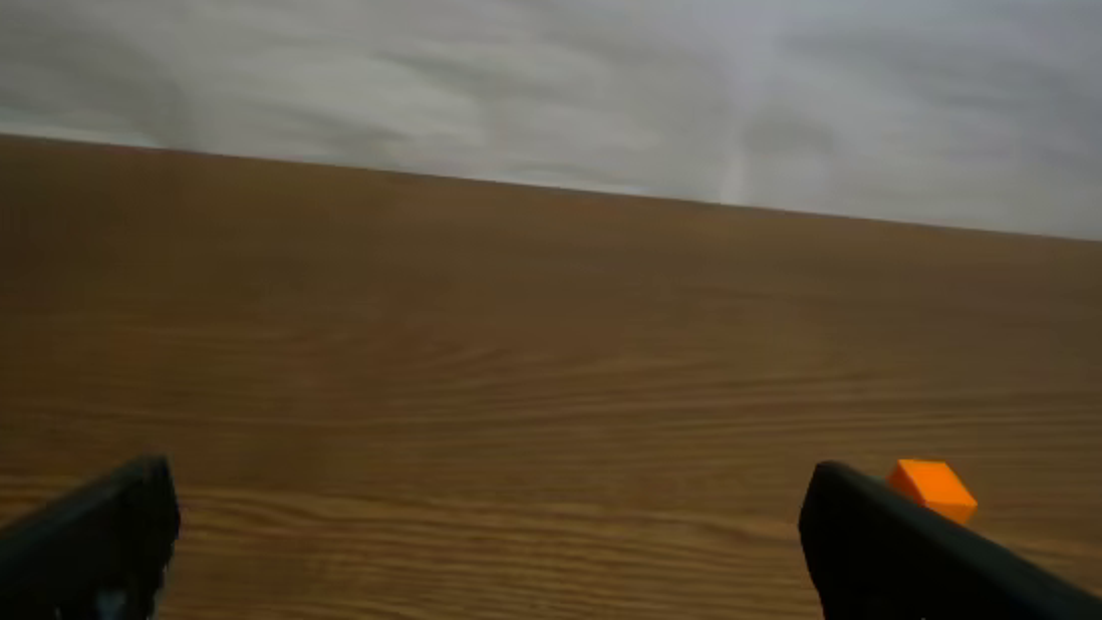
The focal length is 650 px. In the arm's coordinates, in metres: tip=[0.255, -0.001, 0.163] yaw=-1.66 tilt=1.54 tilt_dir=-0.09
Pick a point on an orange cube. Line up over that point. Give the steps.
Orange cube: pixel (922, 478)
Going straight down, the gripper lands: below the image
Error right in the image ≈ 0.223 m
Error up in the image ≈ 0.174 m
Image right, in the arm's axes = (cos(yaw), sin(yaw)) = (cos(-1.66), sin(-1.66)) = (-0.089, -0.996)
Image up, in the arm's axes = (-sin(yaw), cos(yaw)) = (0.996, -0.089)
Move = error right × image right + error up × image up = 0.223 × (-0.089, -0.996) + 0.174 × (0.996, -0.089) = (0.153, -0.238) m
New position = tip + move = (0.255, -0.001) + (0.153, -0.238) = (0.408, -0.239) m
Distance to move = √(0.153² + (-0.238)²) = 0.283 m
Lined up before the move (within 0.02 m)? 0.283 ≥ 0.02, so no
